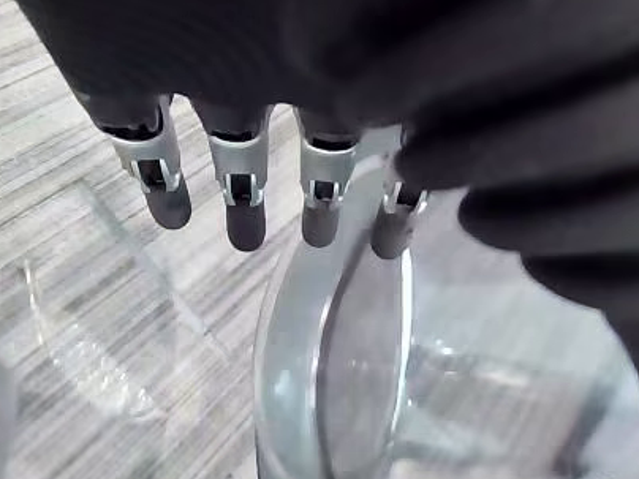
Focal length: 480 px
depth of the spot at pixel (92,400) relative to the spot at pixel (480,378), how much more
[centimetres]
approximately 33.6 cm
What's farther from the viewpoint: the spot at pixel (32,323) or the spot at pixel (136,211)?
the spot at pixel (136,211)
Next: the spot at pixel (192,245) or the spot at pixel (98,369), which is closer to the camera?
the spot at pixel (98,369)
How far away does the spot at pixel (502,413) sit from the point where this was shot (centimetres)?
approximately 22.8 cm
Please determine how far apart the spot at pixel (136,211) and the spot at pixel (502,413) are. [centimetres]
approximately 58.2 cm
